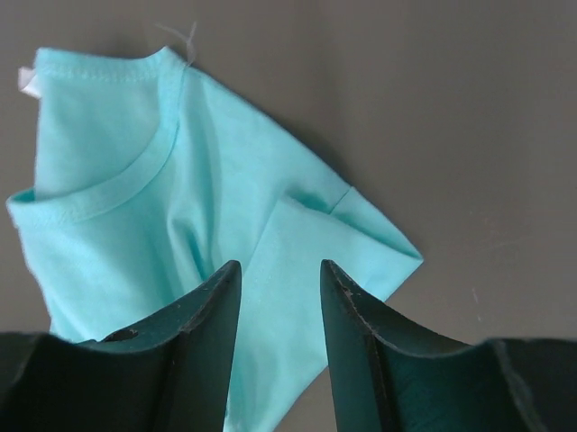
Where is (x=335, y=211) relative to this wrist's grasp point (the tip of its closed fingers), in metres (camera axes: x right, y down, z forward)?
(0.029, -0.024, 0.041)

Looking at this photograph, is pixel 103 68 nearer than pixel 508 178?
No

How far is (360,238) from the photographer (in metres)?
0.185

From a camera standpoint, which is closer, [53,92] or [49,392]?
[49,392]

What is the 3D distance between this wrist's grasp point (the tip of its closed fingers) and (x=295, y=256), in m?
0.047

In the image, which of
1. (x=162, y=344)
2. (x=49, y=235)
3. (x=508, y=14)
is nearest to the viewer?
(x=162, y=344)

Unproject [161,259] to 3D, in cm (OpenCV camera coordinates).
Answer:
(-7.6, 2.4, 21.1)

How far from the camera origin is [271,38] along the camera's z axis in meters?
0.189

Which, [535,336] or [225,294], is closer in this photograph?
[225,294]

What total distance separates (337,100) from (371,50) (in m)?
0.029

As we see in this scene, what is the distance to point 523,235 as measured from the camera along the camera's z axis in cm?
17.3

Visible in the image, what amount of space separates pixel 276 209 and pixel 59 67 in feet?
0.449

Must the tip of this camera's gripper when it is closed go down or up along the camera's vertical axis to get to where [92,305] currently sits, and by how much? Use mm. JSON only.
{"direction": "down", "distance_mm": 26}

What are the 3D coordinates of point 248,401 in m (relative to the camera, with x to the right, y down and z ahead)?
(-0.024, 0.111, 0.213)

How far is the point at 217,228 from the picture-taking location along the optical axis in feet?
0.699

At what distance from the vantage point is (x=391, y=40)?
17.4 centimetres

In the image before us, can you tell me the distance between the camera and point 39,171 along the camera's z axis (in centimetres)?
18.5

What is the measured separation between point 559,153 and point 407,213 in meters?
0.073

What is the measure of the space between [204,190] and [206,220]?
0.059 feet

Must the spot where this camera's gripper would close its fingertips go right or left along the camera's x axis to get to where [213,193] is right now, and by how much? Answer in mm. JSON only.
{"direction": "left", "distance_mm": 41}

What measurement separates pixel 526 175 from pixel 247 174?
0.141 meters

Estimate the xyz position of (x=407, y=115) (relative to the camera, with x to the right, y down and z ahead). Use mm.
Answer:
(60, -52, 178)

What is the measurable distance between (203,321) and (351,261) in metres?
0.120

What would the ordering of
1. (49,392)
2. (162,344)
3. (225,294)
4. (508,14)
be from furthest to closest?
(508,14) > (225,294) > (162,344) > (49,392)

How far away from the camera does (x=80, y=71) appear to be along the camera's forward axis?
0.188m

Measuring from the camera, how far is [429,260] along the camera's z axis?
187mm

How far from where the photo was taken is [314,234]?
0.623ft
